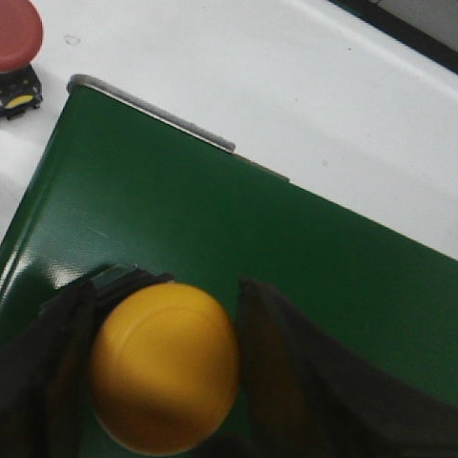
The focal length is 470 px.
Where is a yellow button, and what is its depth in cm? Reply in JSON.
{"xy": [165, 362], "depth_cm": 10.7}
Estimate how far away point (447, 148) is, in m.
0.35
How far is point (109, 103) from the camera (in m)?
0.21
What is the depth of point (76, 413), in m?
0.10
